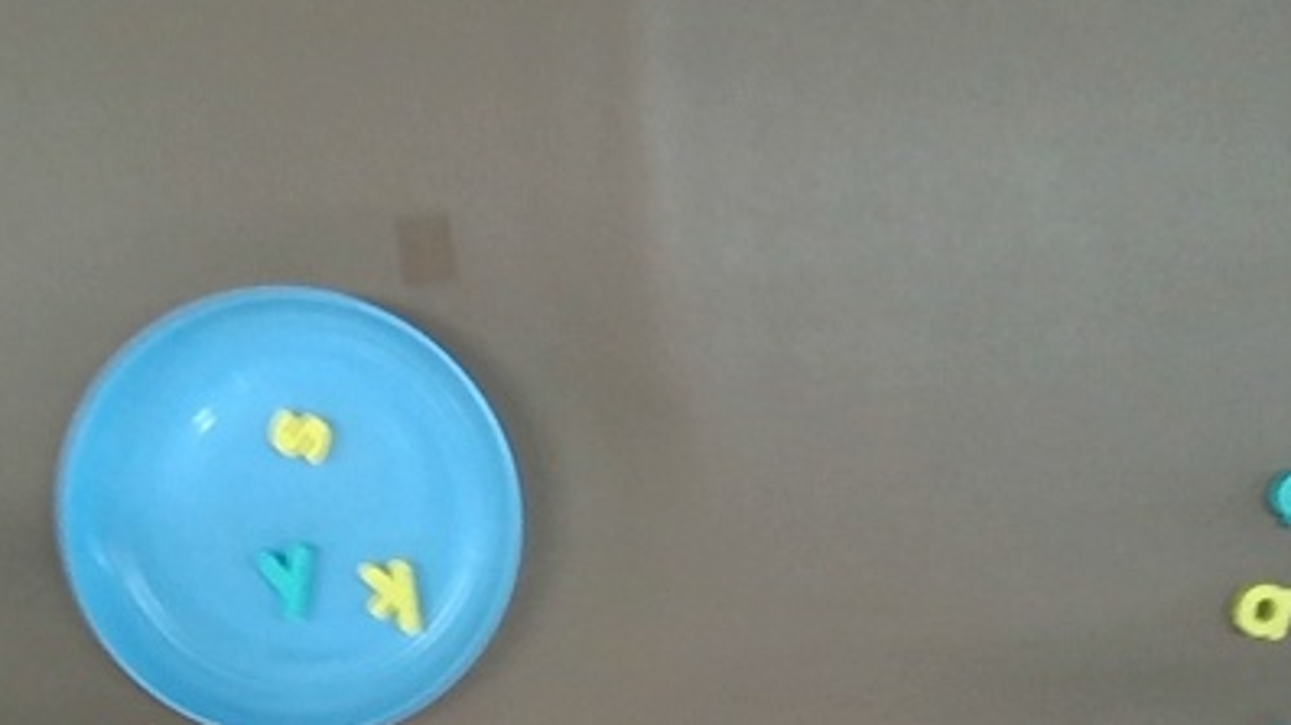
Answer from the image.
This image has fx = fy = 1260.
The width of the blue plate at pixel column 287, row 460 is 20.0 cm.
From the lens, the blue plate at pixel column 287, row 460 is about 55.8 cm away.
